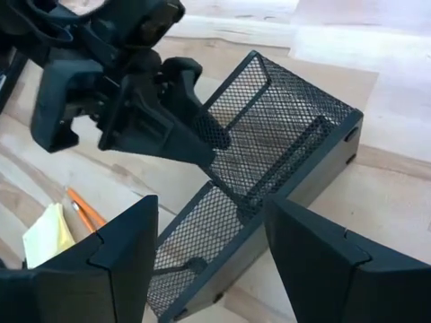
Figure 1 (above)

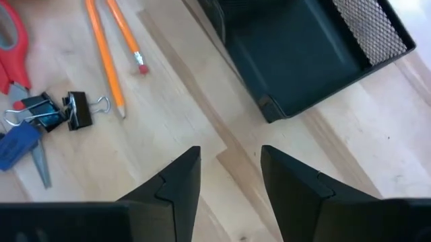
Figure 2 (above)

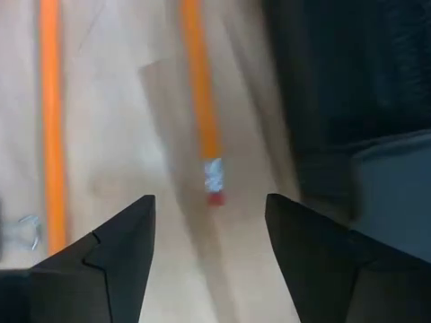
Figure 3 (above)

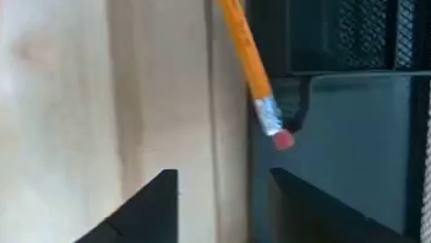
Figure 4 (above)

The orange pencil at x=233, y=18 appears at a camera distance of 17.2 centimetres.
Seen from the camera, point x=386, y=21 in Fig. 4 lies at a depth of 21.2 centimetres.
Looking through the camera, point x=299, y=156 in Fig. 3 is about 12.8 centimetres away.
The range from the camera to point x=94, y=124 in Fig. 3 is 12.8 centimetres.
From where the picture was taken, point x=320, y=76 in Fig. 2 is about 19.8 centimetres away.
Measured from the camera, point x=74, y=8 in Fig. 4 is 16.2 centimetres away.
